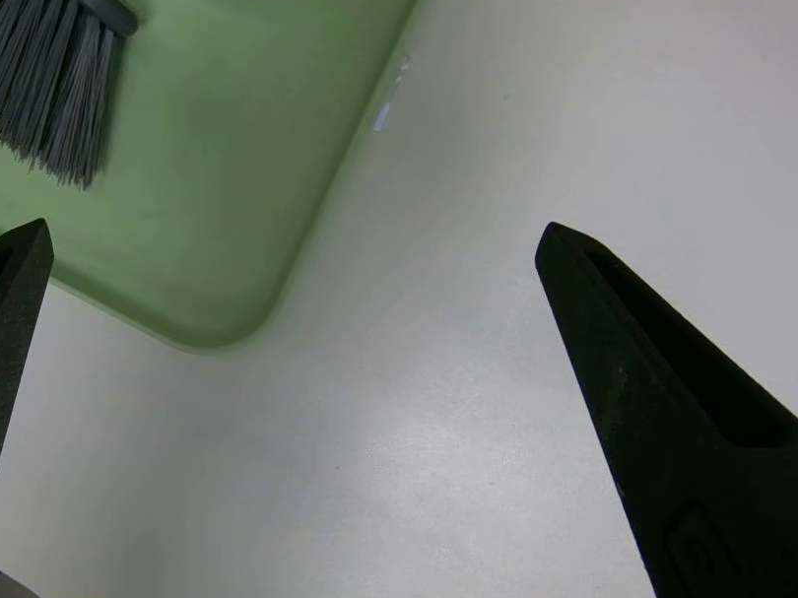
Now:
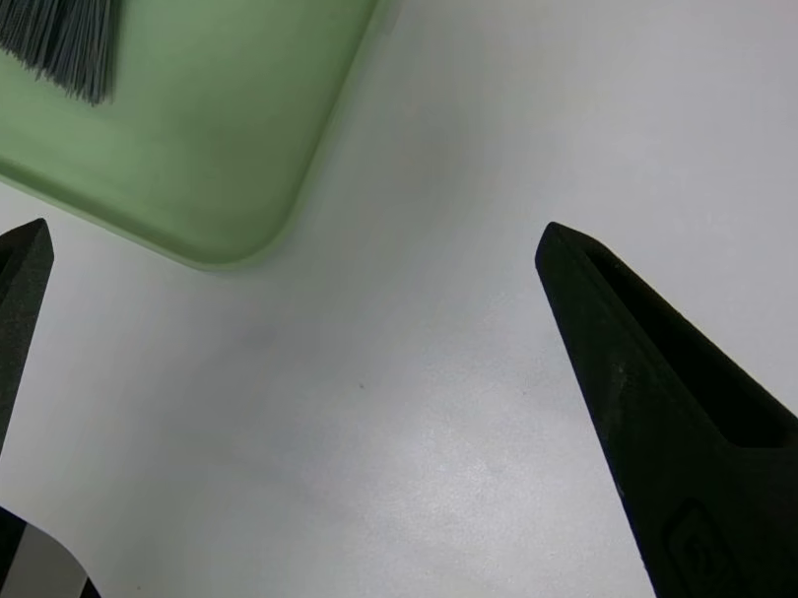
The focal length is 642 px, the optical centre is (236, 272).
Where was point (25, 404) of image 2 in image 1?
[9, 467]
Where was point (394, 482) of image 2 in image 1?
[365, 562]
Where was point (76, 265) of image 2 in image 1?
[63, 336]
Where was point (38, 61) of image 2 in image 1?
[32, 150]
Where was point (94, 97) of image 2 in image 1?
[85, 177]
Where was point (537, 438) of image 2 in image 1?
[502, 529]
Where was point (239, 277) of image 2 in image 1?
[224, 358]
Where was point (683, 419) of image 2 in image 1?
on the gripper
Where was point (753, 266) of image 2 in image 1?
hidden
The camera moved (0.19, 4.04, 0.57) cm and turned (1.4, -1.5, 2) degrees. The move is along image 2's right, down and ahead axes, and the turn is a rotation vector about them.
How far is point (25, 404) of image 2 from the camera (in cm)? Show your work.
Same point in image 1: (9, 467)
Lens distortion: small
Without the rotation = (9, 467) rotated by (-1.4, 1.5, -2) degrees = (33, 490)
Parallax in y = 490 - 404 = 86 px
Pixels from centre = 490 - 272 = 218 px
Depth = (focal length × move down - pixels from centre × move ahead) / parallax = (642 × 4.04 - 218 × 0.57) / 86 = (2593.68 - 124.26) / 86 = 2469.42 / 86 = 28.7 cm
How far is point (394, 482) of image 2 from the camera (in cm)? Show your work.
Same point in image 1: (365, 562)
Lens distortion: small
Without the rotation = (365, 562) rotated by (-1.4, 1.5, -2) degrees = (395, 578)
Parallax in y = 578 - 482 = 96 px
Pixels from centre = 578 - 272 = 306 px
Depth = (focal length × move down - pixels from centre × move ahead) / parallax = (642 × 4.04 - 306 × 0.57) / 96 = (2593.68 - 174.42) / 96 = 2419.26 / 96 = 25.2 cm
